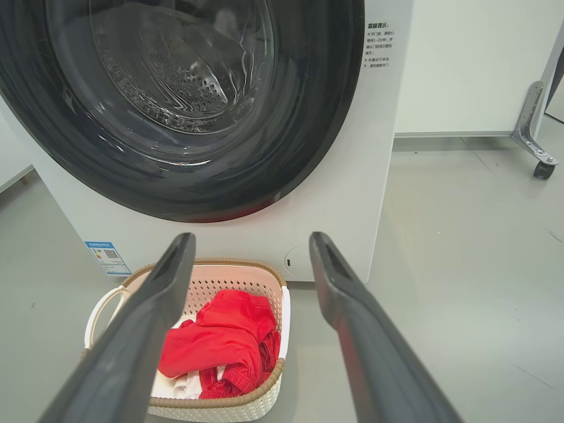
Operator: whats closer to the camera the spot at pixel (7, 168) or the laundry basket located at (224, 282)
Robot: The laundry basket located at (224, 282) sits closer.
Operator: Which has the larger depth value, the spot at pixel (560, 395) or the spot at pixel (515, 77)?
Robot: My answer is the spot at pixel (515, 77).
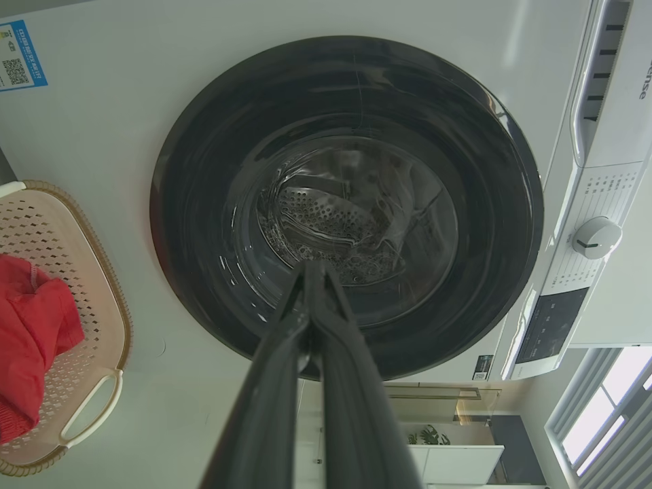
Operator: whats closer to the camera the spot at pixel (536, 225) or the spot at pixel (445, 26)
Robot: The spot at pixel (445, 26) sits closer.
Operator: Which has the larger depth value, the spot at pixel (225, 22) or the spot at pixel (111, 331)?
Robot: My answer is the spot at pixel (111, 331).
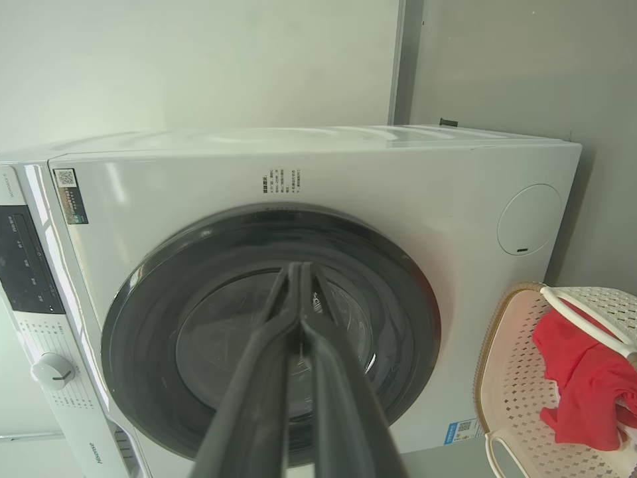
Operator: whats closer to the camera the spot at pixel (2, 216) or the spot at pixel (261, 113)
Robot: The spot at pixel (2, 216) sits closer.
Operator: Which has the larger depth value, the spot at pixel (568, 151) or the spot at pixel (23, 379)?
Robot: My answer is the spot at pixel (23, 379).
